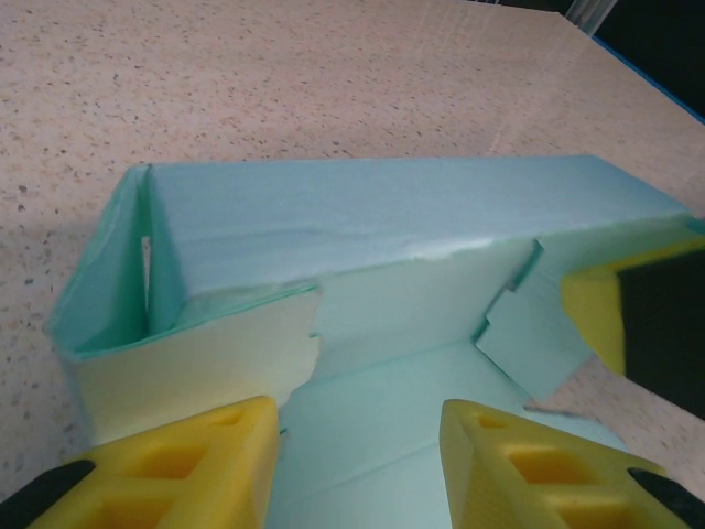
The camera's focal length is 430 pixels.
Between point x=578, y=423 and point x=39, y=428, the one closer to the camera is point x=39, y=428.
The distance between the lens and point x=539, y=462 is 0.070 m.
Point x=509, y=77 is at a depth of 0.430 m.
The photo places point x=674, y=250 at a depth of 0.126 m.
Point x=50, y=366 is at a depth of 0.152 m.
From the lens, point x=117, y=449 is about 0.067 m away.
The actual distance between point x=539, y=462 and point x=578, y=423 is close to 0.156 m.
